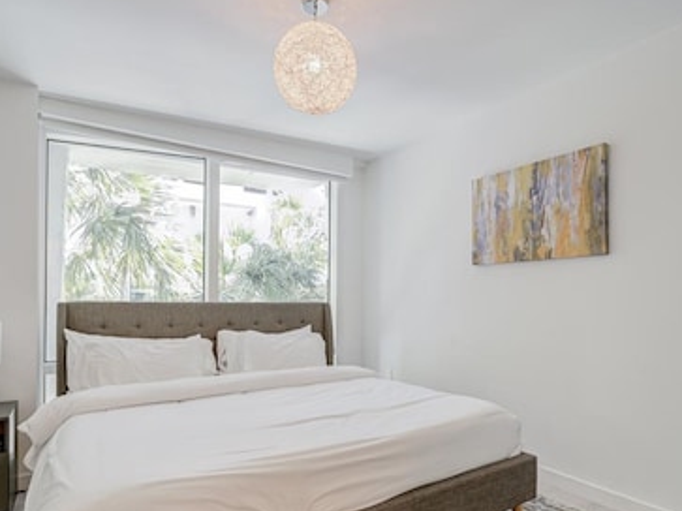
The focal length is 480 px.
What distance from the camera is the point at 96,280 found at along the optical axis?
3394 millimetres

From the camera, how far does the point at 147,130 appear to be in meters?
3.50

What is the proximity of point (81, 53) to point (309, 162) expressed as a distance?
1.93m

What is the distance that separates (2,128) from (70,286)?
1.05m

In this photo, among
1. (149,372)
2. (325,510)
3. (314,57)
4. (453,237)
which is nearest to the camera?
(325,510)

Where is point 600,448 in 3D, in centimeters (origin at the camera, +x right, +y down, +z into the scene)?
(148, 110, 263)

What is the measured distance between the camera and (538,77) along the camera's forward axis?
2.98 m

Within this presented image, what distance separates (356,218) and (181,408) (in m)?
2.75

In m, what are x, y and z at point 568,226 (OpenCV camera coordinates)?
(1.35, -0.16, 2.83)

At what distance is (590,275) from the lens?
8.94 feet

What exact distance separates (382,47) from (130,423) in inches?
87.1

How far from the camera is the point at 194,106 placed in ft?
11.1

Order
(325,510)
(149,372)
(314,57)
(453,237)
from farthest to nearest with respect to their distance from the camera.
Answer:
(453,237) > (149,372) > (314,57) > (325,510)

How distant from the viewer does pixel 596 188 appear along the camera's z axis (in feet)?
8.84

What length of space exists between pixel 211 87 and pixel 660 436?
3.23 meters

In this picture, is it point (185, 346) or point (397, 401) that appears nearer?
point (397, 401)

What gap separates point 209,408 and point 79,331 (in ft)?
4.31

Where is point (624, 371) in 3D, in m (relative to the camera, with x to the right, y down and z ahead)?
(1.54, 0.64, 2.54)

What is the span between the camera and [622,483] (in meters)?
2.51

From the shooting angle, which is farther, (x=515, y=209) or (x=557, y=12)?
(x=515, y=209)

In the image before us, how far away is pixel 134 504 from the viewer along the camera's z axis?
4.36 ft

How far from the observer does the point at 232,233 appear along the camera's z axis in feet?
13.1
